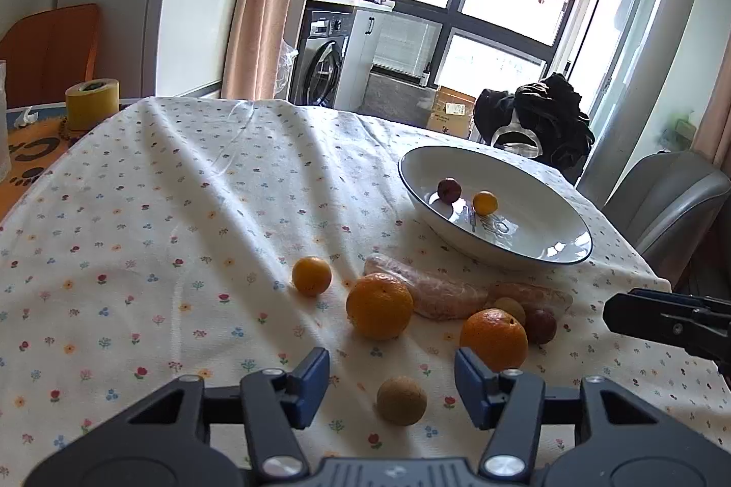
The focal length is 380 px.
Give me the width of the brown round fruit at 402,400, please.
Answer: 2.6 cm
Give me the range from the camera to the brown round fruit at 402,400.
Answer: 18.0 cm
